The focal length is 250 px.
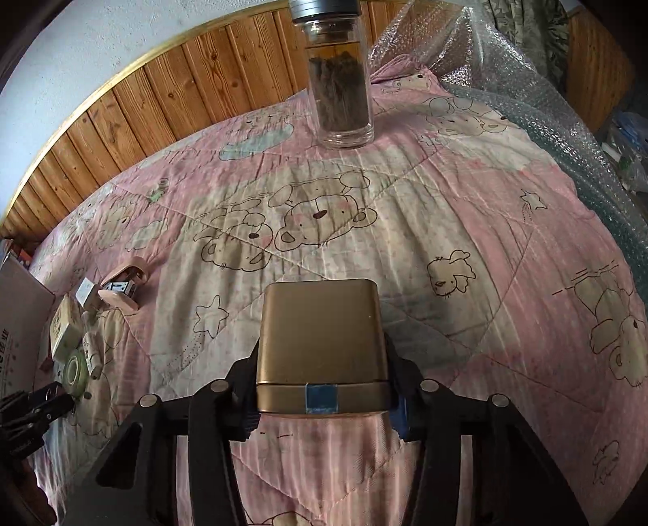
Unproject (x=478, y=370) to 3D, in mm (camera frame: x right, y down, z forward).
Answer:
(81, 50, 104)

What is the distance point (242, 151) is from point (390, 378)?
1.022 feet

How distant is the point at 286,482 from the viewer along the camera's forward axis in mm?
89

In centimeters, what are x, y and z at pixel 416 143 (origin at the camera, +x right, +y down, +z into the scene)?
(10.2, -14.1, 22.9)

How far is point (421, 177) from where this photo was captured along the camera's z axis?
0.640 ft

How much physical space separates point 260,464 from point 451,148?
0.31m

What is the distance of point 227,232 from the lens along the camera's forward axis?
20.0cm

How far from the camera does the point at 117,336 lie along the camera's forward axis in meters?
0.16

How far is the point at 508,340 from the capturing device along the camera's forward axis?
0.11 metres

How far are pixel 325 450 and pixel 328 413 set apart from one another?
0.142 ft

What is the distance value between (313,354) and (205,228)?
0.18 metres

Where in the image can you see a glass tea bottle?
(340, 81)

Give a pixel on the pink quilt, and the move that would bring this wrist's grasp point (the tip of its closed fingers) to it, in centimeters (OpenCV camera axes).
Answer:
(486, 243), offset (11.3, -5.8, 1.7)

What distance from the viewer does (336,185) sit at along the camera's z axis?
20.7 centimetres

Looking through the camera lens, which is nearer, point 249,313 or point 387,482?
point 387,482

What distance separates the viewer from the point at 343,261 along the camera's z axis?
0.524 ft

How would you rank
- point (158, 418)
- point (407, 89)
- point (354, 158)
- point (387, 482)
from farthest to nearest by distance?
point (407, 89), point (354, 158), point (387, 482), point (158, 418)

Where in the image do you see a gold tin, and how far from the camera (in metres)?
[322, 344], 0.088 metres

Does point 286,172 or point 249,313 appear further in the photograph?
point 286,172

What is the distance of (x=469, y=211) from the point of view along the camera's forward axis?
165 millimetres
